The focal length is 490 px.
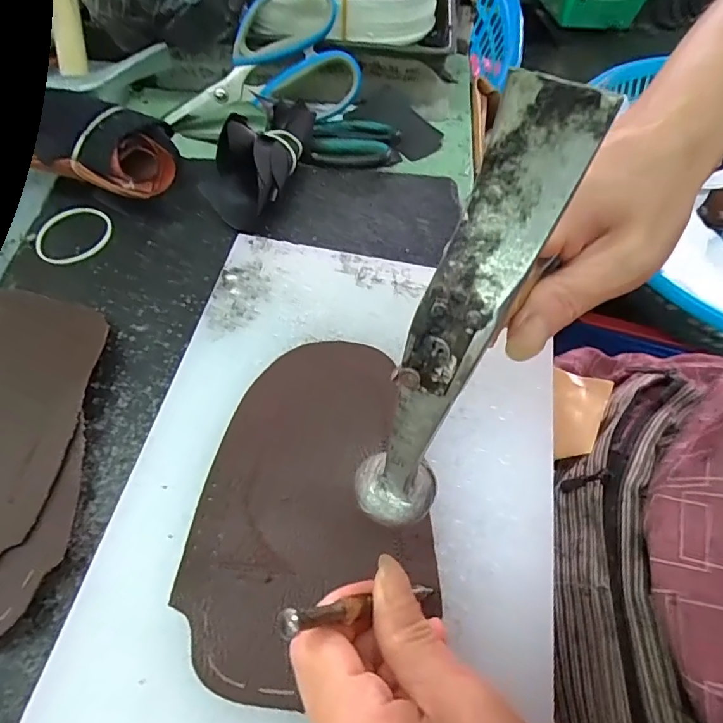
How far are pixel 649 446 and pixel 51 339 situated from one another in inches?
14.03

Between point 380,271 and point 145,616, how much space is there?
0.21 meters

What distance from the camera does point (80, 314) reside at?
0.30 m

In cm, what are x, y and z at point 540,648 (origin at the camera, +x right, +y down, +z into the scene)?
(7.5, 12.0, 20.6)

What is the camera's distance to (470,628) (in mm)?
205

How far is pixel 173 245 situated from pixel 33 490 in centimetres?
17.9

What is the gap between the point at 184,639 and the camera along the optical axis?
7.78 inches

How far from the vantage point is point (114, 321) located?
306mm

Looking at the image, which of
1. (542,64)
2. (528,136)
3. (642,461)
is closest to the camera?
(528,136)

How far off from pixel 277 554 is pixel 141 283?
0.20 meters

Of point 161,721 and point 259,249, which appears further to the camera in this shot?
point 259,249

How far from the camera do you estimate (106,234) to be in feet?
1.12

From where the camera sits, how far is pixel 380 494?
18.1cm

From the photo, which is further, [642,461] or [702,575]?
[642,461]

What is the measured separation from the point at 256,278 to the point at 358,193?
0.13 meters

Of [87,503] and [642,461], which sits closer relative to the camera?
[87,503]

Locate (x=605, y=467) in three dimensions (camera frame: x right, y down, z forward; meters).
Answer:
(0.140, 0.061, 0.282)

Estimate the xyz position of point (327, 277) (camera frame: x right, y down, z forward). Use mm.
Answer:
(-20, -51, 297)

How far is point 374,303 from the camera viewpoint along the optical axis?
0.949 feet

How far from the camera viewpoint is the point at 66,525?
0.23 metres

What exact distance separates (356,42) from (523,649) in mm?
453

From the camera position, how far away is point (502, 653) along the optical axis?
7.93 inches

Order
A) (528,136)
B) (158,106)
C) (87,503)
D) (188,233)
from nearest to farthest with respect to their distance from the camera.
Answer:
1. (528,136)
2. (87,503)
3. (188,233)
4. (158,106)
